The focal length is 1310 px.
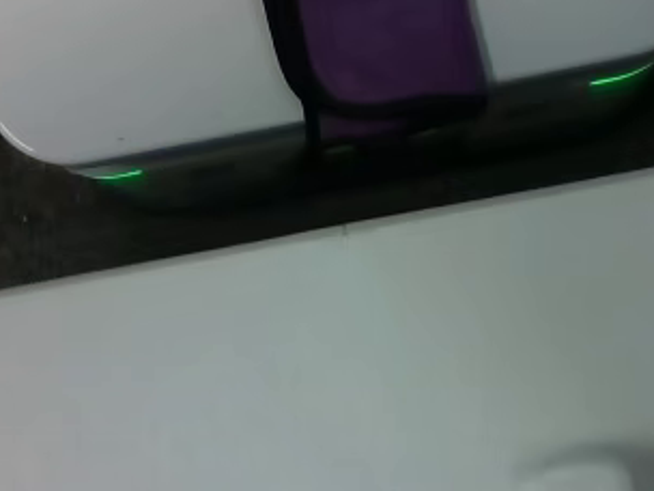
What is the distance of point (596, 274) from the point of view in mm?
194

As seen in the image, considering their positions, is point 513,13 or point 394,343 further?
point 513,13

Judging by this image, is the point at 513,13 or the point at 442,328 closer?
the point at 442,328

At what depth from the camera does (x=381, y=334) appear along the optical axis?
19.7 cm

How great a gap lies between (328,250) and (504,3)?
561 mm

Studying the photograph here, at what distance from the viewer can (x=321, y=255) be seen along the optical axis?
0.651 ft

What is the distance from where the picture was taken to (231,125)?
74.5cm

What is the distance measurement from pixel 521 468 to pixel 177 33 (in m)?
0.584

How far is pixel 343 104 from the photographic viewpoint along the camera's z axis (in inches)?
28.92

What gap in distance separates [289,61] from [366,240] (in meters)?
0.548

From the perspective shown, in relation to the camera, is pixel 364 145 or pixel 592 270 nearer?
pixel 592 270

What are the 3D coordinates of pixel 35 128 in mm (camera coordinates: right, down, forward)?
(-166, -67, 753)

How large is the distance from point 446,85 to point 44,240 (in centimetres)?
45.2

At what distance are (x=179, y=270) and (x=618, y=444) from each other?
0.233ft

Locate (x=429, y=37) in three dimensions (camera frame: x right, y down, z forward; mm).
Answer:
(56, -114, 730)

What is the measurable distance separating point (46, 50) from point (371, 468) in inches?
23.58

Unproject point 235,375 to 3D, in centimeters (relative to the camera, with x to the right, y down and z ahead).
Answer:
(-1.4, 2.0, 19.9)

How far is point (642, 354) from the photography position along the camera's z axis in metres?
0.193

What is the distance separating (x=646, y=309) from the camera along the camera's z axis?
0.634 feet

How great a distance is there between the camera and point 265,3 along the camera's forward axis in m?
0.737

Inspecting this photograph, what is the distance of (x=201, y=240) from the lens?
1058mm
